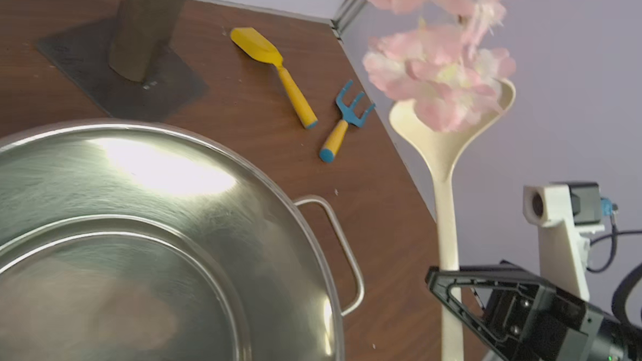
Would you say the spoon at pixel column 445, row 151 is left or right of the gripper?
right
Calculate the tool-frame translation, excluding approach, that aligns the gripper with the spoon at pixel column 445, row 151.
4.2 inches right and 2.1 inches down
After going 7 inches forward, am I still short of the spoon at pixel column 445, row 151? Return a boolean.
True
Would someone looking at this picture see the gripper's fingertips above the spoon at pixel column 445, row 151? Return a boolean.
False
